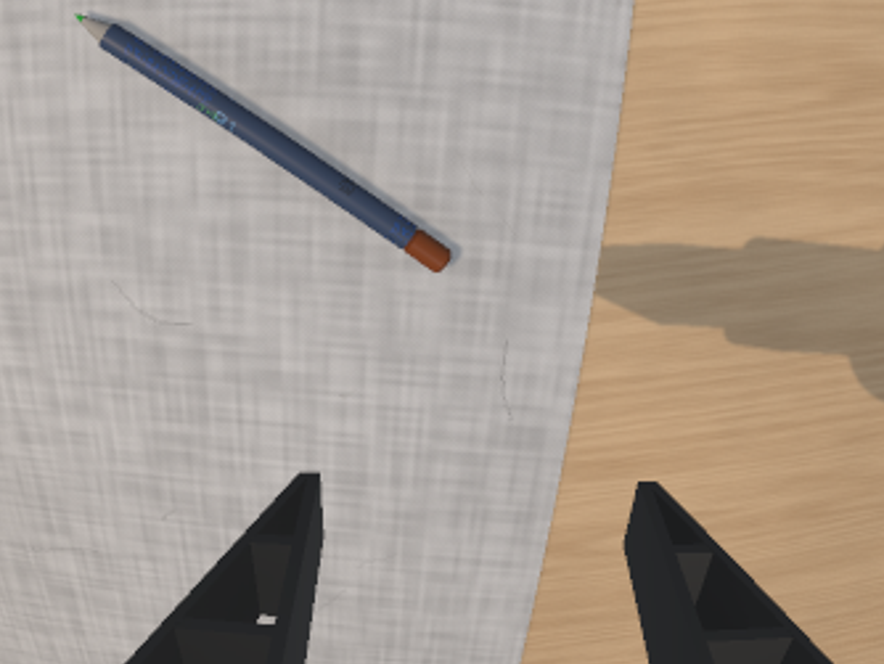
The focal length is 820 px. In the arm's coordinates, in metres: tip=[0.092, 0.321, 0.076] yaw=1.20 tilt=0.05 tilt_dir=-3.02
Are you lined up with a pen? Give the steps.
Pen: pixel (268, 141)
Where the gripper would land: (468, 268)
Gap right in the image ≈ -0.052 m
Gap up in the image ≈ 0.035 m
Image right, in the arm's axes = (cos(yaw), sin(yaw)) = (cos(1.20), sin(1.20)) = (0.362, 0.932)
Image up, in the arm's axes = (-sin(yaw), cos(yaw)) = (-0.932, 0.362)
Move = gap right × image right + gap up × image up = -0.052 × (0.362, 0.932) + 0.035 × (-0.932, 0.362) = (-0.051, -0.036) m
Goal = tip + move = (0.092, 0.321) + (-0.051, -0.036) = (0.041, 0.285) m
Length of the move = √((-0.051)² + (-0.036)²) = 0.062 m
Lined up (within 0.02 m)? 0.062 ≥ 0.02, so no
